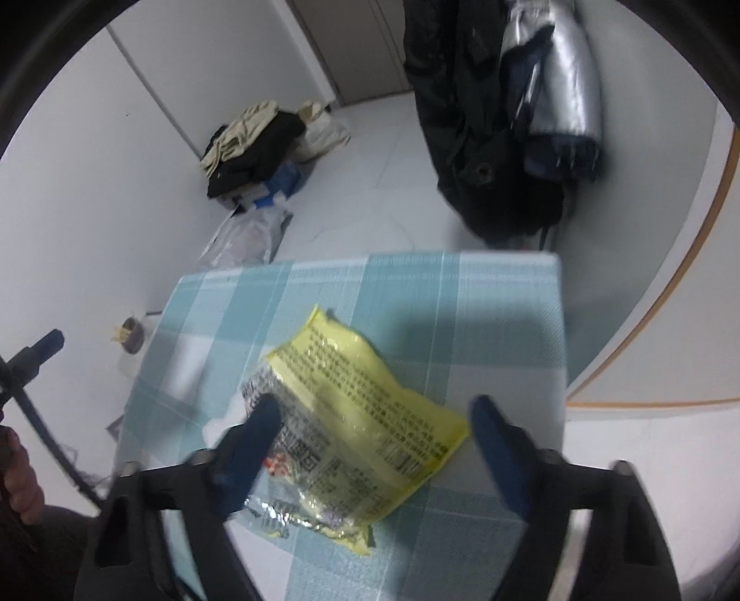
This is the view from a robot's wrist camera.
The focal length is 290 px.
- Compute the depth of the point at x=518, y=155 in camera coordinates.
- The camera is 20.3 cm from the point at x=518, y=155.
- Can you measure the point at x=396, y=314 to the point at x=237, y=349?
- ~14.0 cm
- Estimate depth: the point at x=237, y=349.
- Estimated at 22.2 cm.
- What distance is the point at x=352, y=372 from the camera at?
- It's 15.7 cm away.
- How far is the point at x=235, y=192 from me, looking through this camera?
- Approximately 110.1 cm.
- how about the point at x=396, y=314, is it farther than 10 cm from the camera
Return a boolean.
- true
